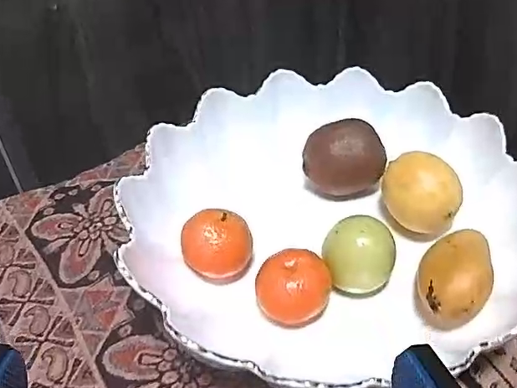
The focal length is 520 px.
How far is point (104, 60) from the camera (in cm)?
49.6
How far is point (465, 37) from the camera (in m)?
0.450
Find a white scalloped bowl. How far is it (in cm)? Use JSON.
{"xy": [240, 152], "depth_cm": 39.8}
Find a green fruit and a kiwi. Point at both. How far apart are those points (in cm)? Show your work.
Green fruit: at (361, 247), depth ≈ 29.7 cm
Kiwi: at (342, 152), depth ≈ 35.8 cm
Difference in the image plane ≈ 6.3 cm
Depth difference = 35.8 − 29.7 = 6.1 cm
Distance = √(difference in the image plane² + depth difference²) = √(6.3² + 6.1²) = 8.8 cm
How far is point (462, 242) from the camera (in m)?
0.287
